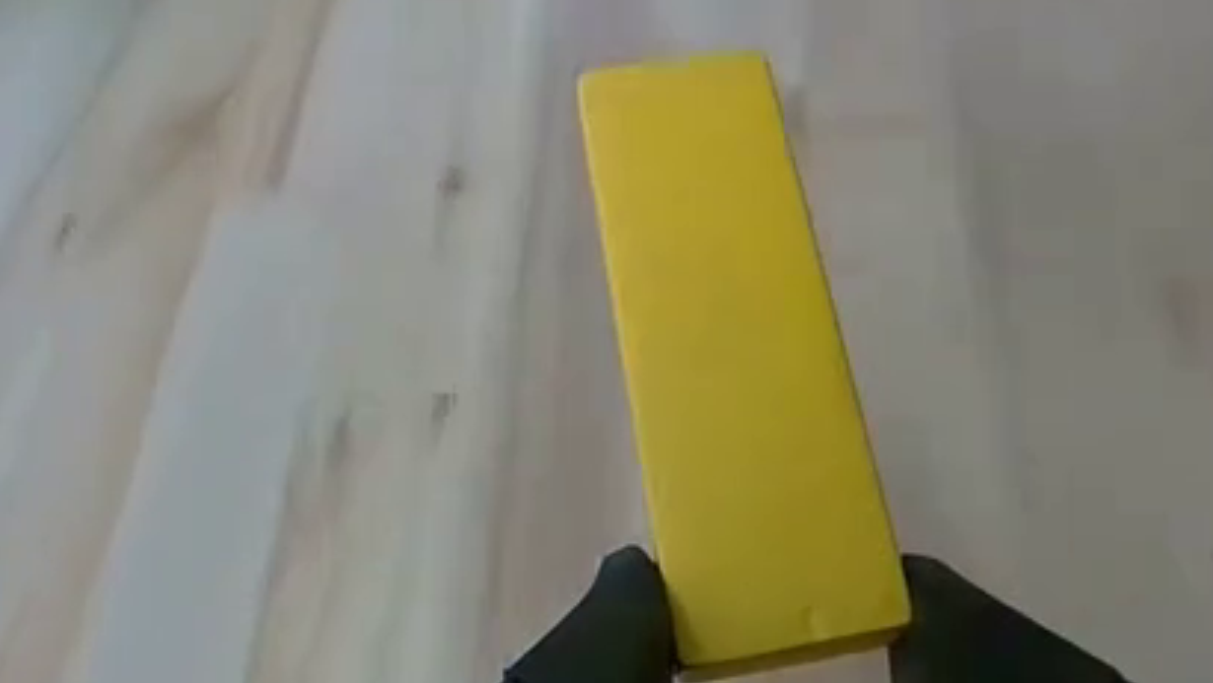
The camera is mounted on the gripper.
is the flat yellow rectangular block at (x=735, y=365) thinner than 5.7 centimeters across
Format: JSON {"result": true}
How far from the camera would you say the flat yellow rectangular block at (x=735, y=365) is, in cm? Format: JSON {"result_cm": 11}
